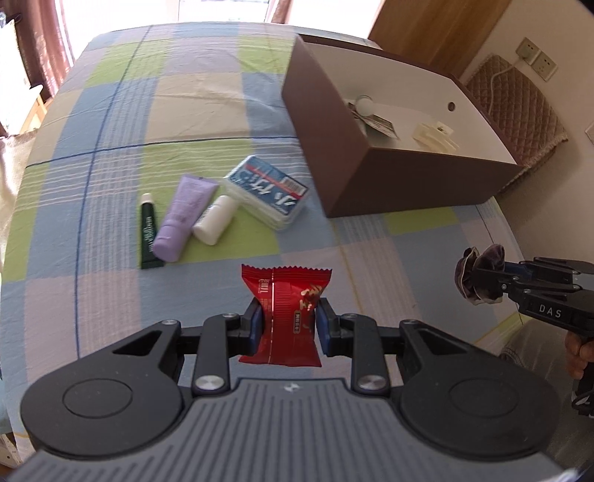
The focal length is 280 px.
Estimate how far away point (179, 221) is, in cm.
25.1
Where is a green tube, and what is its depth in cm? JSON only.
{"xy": [150, 230], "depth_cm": 25.3}
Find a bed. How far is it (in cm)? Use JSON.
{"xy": [122, 122], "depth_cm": 32.0}
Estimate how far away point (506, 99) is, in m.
0.65
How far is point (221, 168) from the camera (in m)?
0.32
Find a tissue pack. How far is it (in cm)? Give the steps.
Location: (269, 192)
Edges: (231, 169), (298, 213)
Apparent size = sqrt((298 - 231)**2 + (213 - 169)**2) = 80 px
Actual size ~ 8.7 cm
Depth = focal length * actual size / apparent size = 280 * 8.7 / 80 = 30.4 cm
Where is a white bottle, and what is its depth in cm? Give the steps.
Location: (215, 221)
Edges: (200, 241), (230, 197)
Apparent size = sqrt((230 - 200)**2 + (241 - 197)**2) = 53 px
Actual size ~ 5.4 cm
Depth = focal length * actual size / apparent size = 280 * 5.4 / 53 = 28.5 cm
